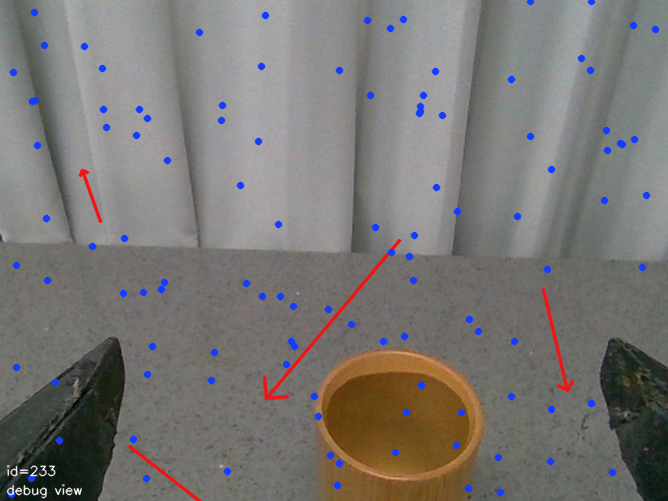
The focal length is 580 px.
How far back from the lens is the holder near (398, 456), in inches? The camera sees the holder near (398, 456) at a depth of 14.2 inches.
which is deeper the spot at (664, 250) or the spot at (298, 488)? Checking the spot at (664, 250) against the spot at (298, 488), the farther from the camera turns out to be the spot at (664, 250).
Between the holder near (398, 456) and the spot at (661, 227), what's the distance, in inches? The holder near (398, 456) and the spot at (661, 227) are 17.3 inches apart.
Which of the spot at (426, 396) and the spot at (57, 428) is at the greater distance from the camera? Given the spot at (426, 396) and the spot at (57, 428), the farther one from the lens is the spot at (426, 396).
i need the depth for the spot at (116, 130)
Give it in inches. The camera sees the spot at (116, 130) at a depth of 21.5 inches.
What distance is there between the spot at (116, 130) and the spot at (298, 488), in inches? The spot at (116, 130) and the spot at (298, 488) sit about 14.4 inches from each other.
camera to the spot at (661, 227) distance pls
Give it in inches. Looking through the camera, the spot at (661, 227) is about 25.0 inches away.
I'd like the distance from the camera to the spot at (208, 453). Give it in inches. As far as I can tell, the spot at (208, 453) is 16.4 inches from the camera.
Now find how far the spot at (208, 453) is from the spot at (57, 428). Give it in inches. Going straight from the spot at (57, 428) to the spot at (208, 453) covers 14.3 inches.
